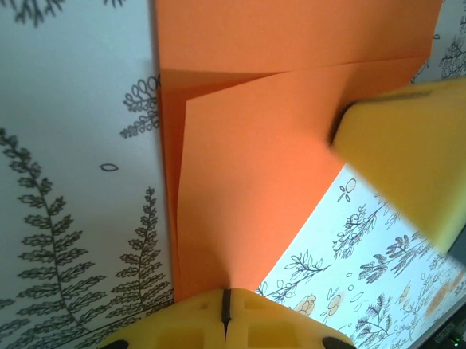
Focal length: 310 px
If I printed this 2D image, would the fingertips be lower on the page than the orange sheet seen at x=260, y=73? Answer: Yes.
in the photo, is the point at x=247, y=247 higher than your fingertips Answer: Yes.
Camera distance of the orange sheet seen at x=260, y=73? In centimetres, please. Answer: 6.9 centimetres.
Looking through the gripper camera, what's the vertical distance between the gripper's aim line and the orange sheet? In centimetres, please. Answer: 6.5 centimetres up.
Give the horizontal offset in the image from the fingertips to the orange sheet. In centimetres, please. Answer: 0.8 centimetres right.
